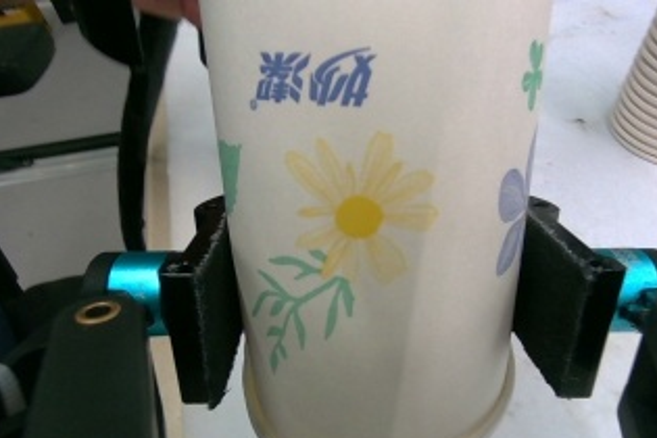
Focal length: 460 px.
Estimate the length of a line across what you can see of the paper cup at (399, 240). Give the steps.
Physical size ≈ 5.3 cm
Edges: (232, 240), (520, 240)
Apparent size = 520 - 232 = 288 px
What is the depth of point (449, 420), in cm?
8.7
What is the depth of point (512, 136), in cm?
7.4
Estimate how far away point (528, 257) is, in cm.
9.3
